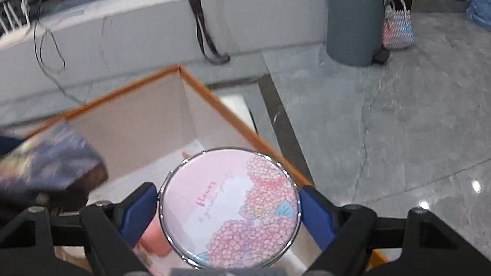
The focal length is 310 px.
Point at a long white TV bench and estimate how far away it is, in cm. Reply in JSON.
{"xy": [135, 25], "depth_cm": 121.9}
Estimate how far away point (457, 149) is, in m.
0.80
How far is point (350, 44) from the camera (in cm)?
116.8
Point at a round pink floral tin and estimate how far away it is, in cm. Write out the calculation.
Pixel: (229, 208)
Endpoints: (158, 209), (300, 205)
Size in the image = √((300 − 158)² + (209 − 205)²) = 142 px
Physical size ≈ 5.9 cm
Depth = focal length × physical size / size in the image = 310 × 5.9 / 142 = 12.9 cm
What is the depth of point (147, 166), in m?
0.36
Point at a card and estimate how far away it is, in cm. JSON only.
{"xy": [48, 161], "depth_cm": 17.6}
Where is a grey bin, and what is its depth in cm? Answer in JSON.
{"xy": [355, 13], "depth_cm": 107.0}
